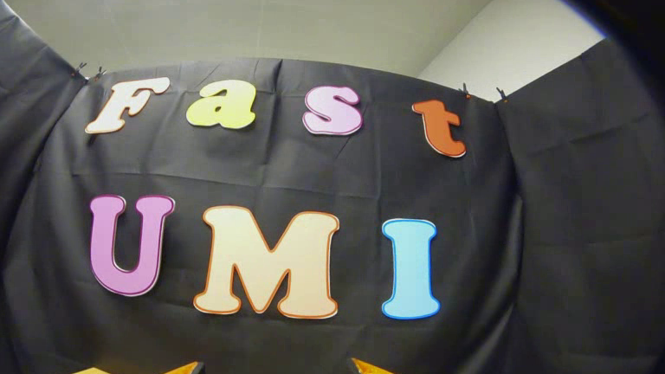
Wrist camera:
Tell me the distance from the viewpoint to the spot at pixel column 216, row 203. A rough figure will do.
Roughly 26 in.
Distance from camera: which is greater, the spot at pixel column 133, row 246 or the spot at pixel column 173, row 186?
The spot at pixel column 173, row 186.
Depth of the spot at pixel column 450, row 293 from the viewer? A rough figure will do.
Roughly 27 in.
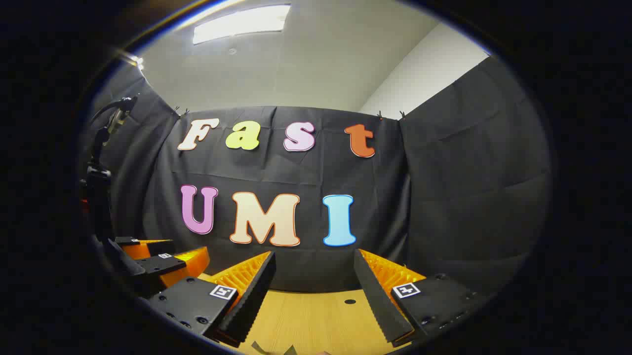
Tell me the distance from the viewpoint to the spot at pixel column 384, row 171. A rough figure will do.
Roughly 37 in.
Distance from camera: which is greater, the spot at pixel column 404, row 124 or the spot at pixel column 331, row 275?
The spot at pixel column 404, row 124.
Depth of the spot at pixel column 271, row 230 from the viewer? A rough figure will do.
Roughly 29 in.
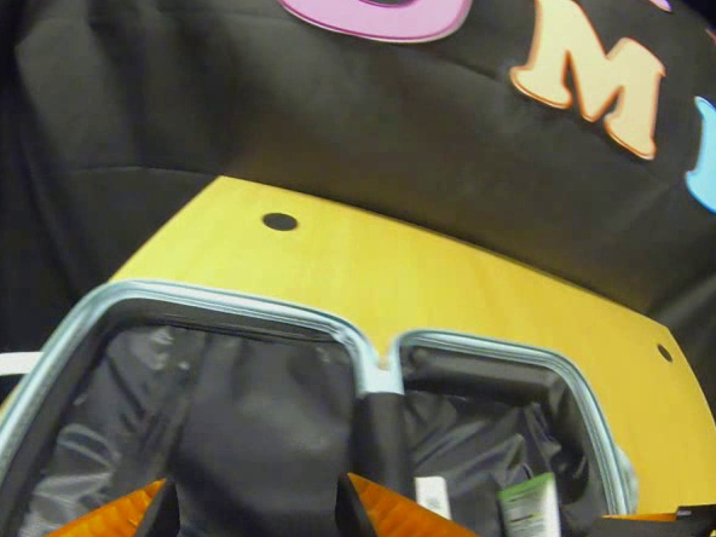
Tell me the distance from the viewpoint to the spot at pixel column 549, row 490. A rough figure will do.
Roughly 9 in.
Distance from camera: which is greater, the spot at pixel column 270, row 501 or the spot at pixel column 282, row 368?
The spot at pixel column 282, row 368.
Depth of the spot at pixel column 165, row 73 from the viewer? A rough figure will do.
Roughly 19 in.
